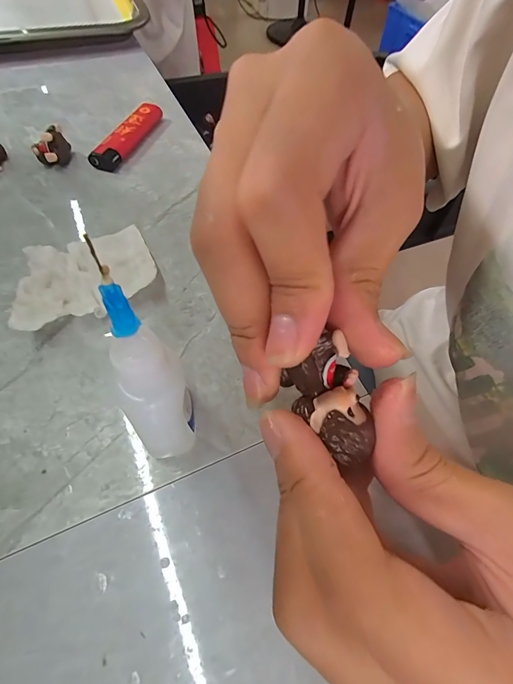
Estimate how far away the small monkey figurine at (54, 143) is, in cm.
23.6
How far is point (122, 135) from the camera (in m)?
0.252
